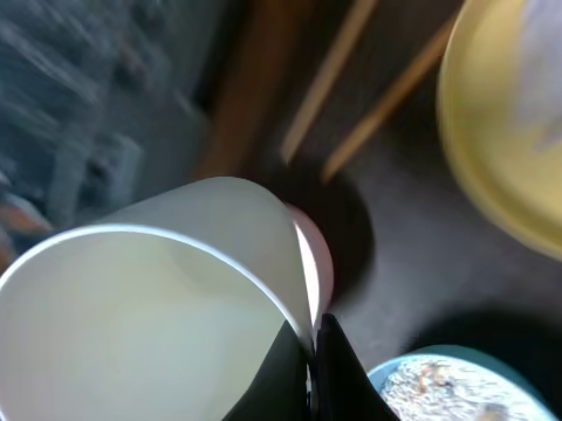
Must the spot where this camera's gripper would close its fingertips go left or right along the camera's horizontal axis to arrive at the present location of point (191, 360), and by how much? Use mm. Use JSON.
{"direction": "left", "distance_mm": 36}

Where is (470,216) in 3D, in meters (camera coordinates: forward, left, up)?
(0.217, -0.112, -0.004)

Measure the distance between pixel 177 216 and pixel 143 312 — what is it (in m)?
0.06

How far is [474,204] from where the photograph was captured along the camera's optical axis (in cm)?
21.6

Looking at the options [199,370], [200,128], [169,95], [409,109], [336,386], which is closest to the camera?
[336,386]

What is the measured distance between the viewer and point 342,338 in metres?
0.08

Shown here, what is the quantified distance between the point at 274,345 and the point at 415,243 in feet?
0.60

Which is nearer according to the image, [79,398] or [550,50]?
[79,398]

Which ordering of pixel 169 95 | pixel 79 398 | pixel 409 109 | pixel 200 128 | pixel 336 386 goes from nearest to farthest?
pixel 336 386
pixel 79 398
pixel 409 109
pixel 169 95
pixel 200 128

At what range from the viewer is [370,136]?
0.25m

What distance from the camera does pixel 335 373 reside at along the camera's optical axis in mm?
64

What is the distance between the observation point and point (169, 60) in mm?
279

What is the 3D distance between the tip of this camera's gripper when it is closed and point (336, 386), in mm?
35

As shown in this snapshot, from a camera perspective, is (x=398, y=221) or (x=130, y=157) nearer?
(x=398, y=221)

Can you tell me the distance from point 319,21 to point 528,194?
0.18 m

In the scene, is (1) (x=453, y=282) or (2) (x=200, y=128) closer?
(1) (x=453, y=282)

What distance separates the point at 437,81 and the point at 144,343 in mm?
209

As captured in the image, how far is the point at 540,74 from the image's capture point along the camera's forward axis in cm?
19.3

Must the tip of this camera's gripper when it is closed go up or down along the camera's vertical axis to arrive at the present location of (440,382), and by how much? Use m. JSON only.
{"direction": "down", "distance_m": 0.071}

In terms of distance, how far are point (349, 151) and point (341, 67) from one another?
0.06 meters

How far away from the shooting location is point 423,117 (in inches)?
9.04

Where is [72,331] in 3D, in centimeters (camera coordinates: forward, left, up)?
(11.3, 6.0, -3.5)

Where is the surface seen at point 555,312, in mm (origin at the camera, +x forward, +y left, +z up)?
(196, -149, -56)

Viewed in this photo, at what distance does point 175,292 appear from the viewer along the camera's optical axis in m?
0.14

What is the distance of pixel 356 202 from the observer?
10.11 inches

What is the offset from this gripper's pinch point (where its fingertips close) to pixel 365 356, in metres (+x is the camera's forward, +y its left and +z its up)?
(0.164, -0.053, -0.066)

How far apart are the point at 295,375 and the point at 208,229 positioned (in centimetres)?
3.8
